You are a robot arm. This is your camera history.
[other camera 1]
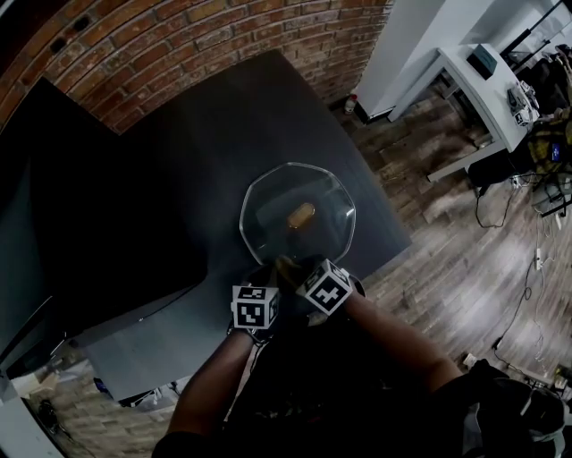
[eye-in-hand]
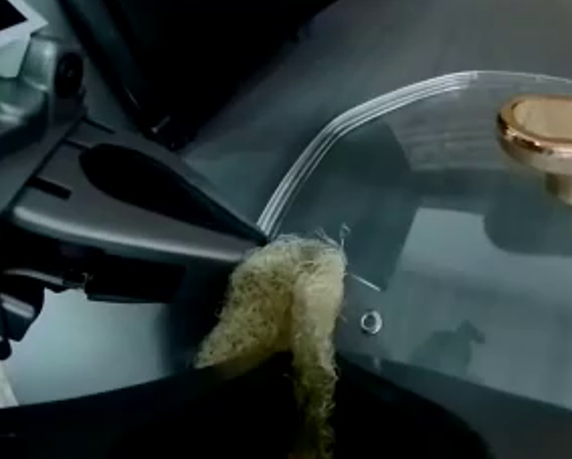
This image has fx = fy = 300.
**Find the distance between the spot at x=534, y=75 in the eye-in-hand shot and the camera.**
The camera is 18.3 cm from the spot at x=534, y=75 in the eye-in-hand shot.

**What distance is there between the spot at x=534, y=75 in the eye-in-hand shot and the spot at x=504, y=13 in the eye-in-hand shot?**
Estimated: 20.2 cm.

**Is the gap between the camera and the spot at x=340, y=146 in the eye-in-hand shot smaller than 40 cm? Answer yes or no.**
yes

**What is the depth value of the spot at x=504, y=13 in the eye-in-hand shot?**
Depth: 28.1 cm.

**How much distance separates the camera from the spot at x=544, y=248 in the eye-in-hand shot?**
It's roughly 12.0 cm from the lens.

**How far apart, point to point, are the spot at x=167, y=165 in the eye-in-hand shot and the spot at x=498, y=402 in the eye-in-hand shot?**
Just about 17.4 cm.

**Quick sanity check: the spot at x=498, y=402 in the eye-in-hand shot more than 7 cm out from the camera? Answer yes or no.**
yes

